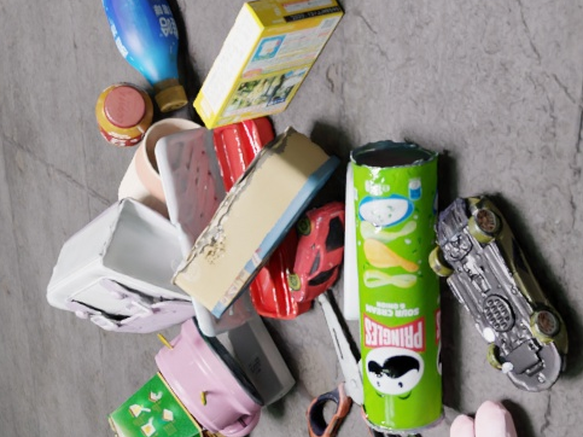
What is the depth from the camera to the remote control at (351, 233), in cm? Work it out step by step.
Edges: (348, 163), (352, 321)
True size across the view ≈ 13.7 cm
Apparent size = √((352 - 348)² + (321 - 163)²) = 158 px
Focal length ≈ 1110 px
Distance from the camera = focal length × true size / apparent size = 1110 × 13.7 / 158 = 96.2 cm
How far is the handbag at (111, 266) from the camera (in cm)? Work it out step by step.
Edges: (46, 297), (189, 297)
True size across the view ≈ 15.3 cm
Apparent size = 189 - 46 = 143 px
Distance from the camera = focal length × true size / apparent size = 1110 × 15.3 / 143 = 118.8 cm
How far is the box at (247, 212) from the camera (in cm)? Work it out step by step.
Edges: (312, 140), (191, 300)
True size across the view ≈ 17.7 cm
Apparent size = √((312 - 191)² + (300 - 140)²) = 201 px
Distance from the camera = focal length × true size / apparent size = 1110 × 17.7 / 201 = 97.7 cm
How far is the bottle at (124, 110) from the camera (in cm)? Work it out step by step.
Edges: (124, 82), (124, 147)
True size across the view ≈ 6.7 cm
Apparent size = 147 - 82 = 65 px
Distance from the camera = focal length × true size / apparent size = 1110 × 6.7 / 65 = 114.4 cm
